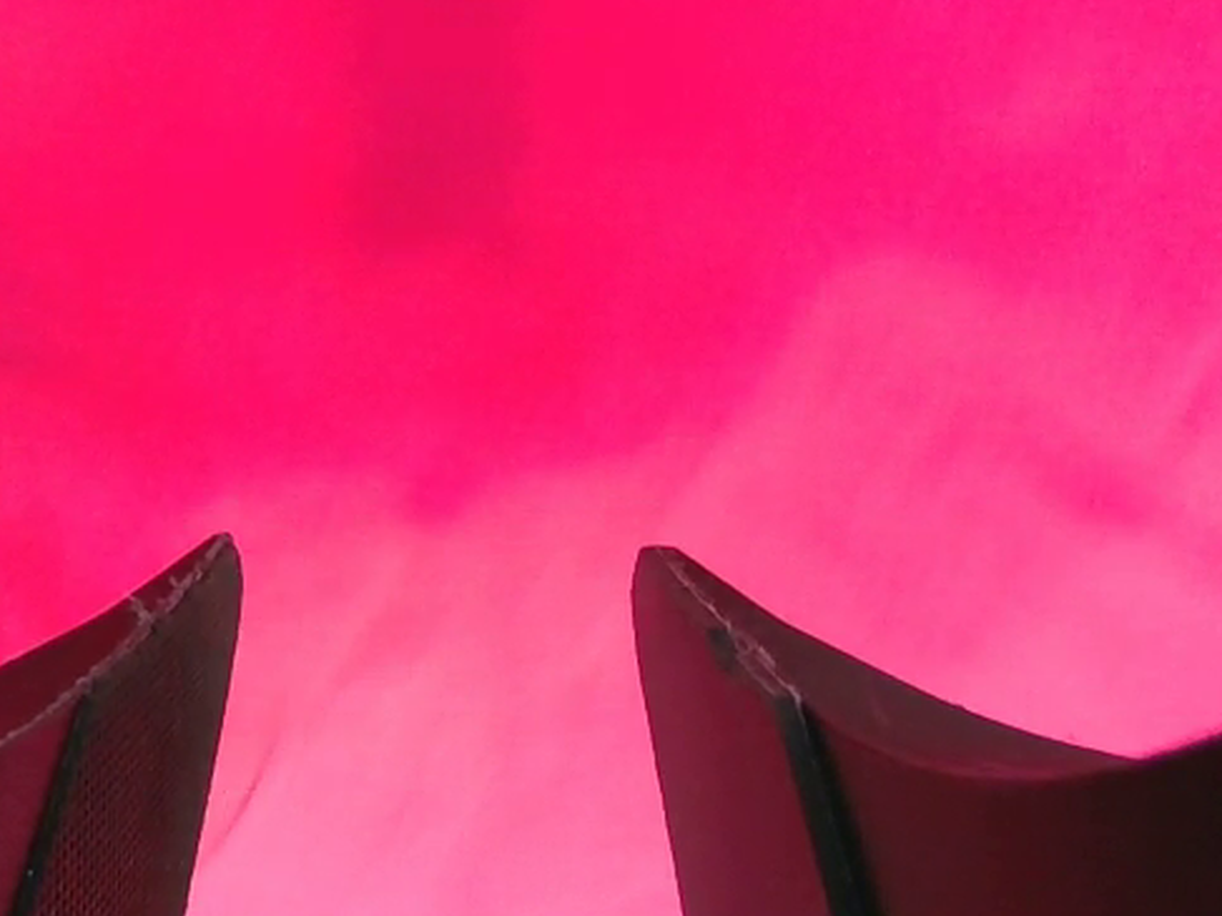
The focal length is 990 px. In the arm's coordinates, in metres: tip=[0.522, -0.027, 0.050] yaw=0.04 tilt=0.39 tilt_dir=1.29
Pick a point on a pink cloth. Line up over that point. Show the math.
Pink cloth: at (455, 214)
Where the gripper would land: (425, 461)
Gap right in the picture ≈ 0.005 m
Gap up in the picture ≈ 0.045 m
Picture right, in the arm's axes = (cos(yaw), sin(yaw)) = (cos(0.04), sin(0.04)) = (0.999, 0.040)
Picture up, in the arm's axes = (-sin(yaw), cos(yaw)) = (-0.040, 0.999)
Move = gap right × picture right + gap up × picture up = 0.005 × (0.999, 0.040) + 0.045 × (-0.040, 0.999) = (0.003, 0.045) m
Goal = tip + move = (0.522, -0.027) + (0.003, 0.045) = (0.525, 0.018) m
Length of the move = √(0.003² + 0.045²) = 0.045 m
Already lined up (within 0.02 m)? 0.045 ≥ 0.02, so no
